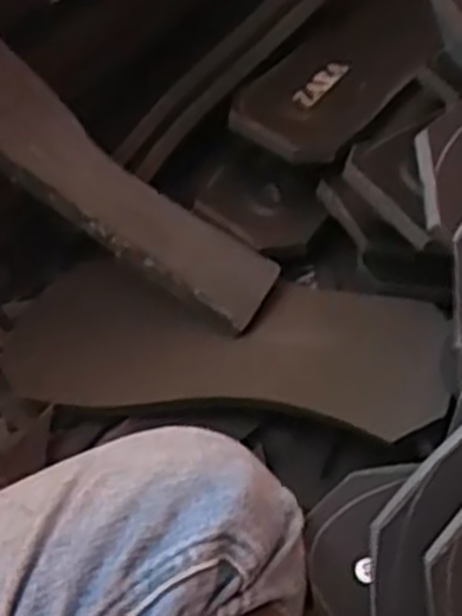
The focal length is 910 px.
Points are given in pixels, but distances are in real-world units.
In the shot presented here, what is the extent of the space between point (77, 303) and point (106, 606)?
0.837 ft

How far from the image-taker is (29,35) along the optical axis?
60.7 cm

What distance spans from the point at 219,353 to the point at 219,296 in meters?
0.030

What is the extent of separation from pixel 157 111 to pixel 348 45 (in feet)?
0.408

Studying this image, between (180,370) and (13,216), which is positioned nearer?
(180,370)

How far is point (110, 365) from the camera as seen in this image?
50.8 centimetres

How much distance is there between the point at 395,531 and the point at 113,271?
0.821ft

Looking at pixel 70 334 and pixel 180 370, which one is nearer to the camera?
pixel 180 370

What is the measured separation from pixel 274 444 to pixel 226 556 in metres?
0.162

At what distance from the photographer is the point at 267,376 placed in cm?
46.0

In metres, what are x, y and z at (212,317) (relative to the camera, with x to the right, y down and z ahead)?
(-0.010, 0.006, 0.483)

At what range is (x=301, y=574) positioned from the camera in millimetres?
374

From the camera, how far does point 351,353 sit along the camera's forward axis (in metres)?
0.456

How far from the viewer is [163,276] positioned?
1.579ft

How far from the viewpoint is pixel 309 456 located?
49.3cm

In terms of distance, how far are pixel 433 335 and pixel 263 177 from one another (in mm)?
161

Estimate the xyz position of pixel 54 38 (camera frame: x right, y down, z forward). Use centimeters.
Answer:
(-11.4, -17.2, 60.8)

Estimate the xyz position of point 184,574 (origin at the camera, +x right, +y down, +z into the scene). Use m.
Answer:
(-0.017, 0.098, 0.328)

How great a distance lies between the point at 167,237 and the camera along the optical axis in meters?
0.484

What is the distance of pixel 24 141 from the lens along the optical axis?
0.492 meters
